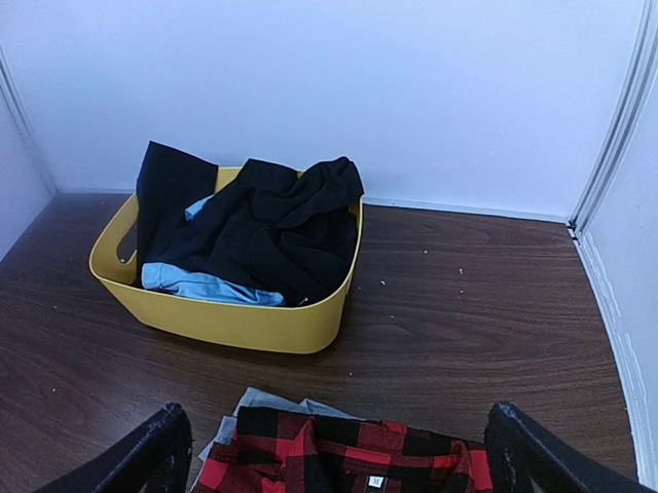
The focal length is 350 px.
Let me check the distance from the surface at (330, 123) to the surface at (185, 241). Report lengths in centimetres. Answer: about 28.2 centimetres
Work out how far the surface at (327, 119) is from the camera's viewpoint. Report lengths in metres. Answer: about 0.508 metres
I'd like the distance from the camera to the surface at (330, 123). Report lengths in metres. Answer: about 0.512 metres
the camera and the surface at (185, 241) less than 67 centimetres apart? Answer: yep
